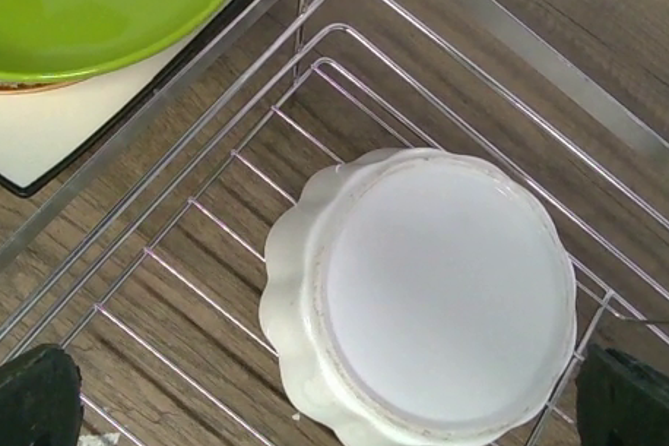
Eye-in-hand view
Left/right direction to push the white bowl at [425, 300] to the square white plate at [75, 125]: left.
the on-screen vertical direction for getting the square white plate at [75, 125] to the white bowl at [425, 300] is down
